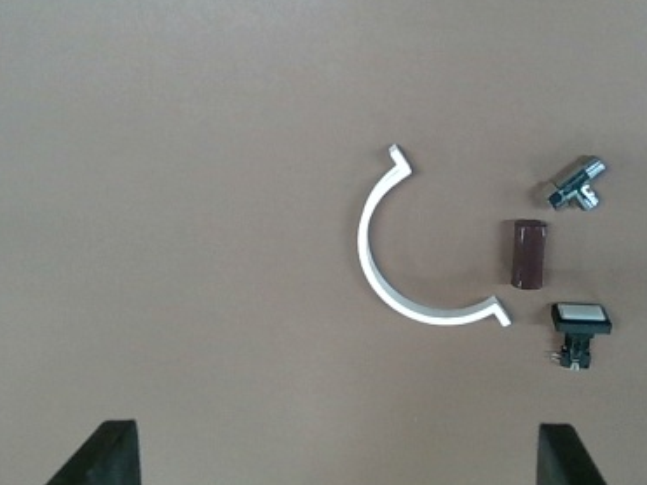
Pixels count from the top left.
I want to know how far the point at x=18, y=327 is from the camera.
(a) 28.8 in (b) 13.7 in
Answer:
(a) 28.8 in
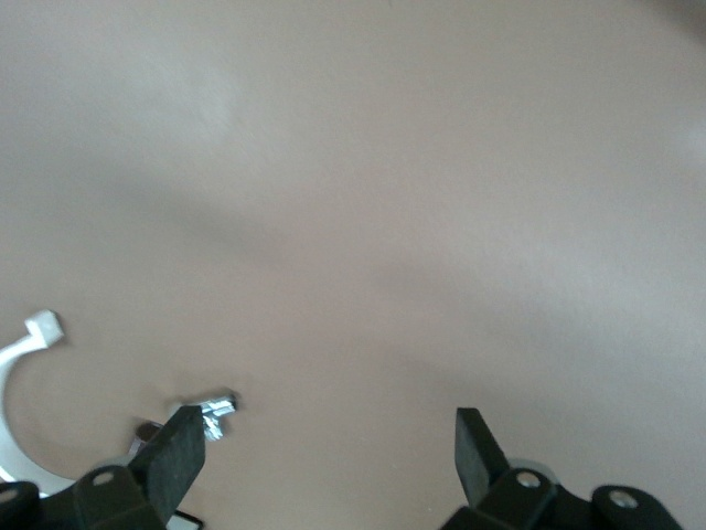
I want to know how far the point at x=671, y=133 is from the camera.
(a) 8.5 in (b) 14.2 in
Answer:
(b) 14.2 in
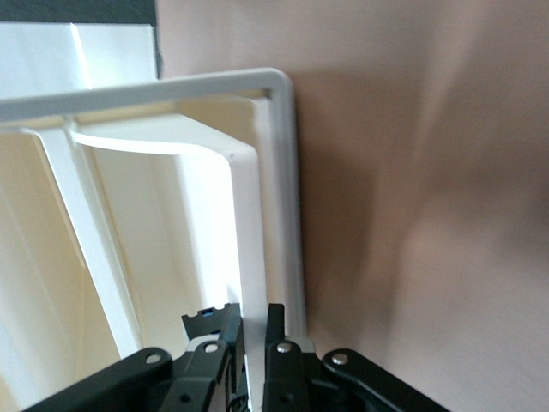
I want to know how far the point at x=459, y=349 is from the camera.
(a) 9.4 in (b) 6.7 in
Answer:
(b) 6.7 in
